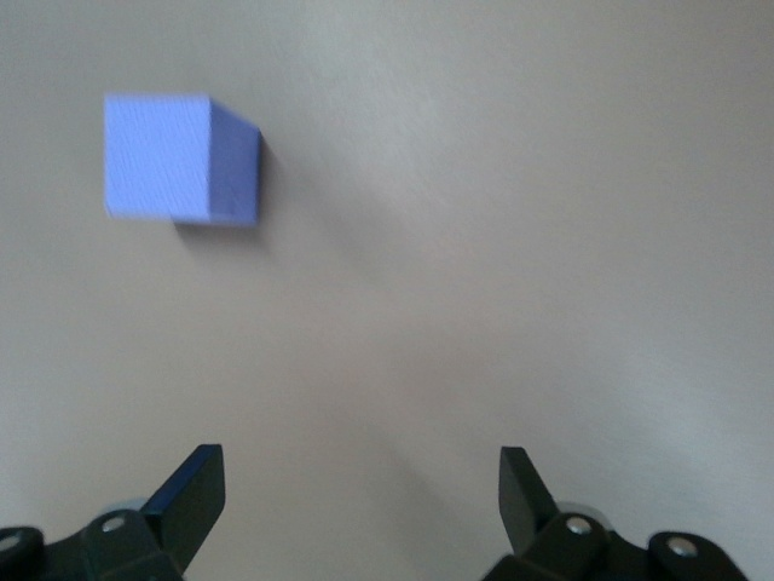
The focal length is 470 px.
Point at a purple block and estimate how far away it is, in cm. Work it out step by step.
Position in the image: (182, 156)
Endpoints: (182, 95), (182, 222)
Span in the image = 222 - 95 = 127 px
True span ~ 6.5 cm
Depth = focal length * true span / span in the image = 470 * 6.5 / 127 = 24.1 cm
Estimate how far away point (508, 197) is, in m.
0.28
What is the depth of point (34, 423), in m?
0.34
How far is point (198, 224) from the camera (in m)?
0.30
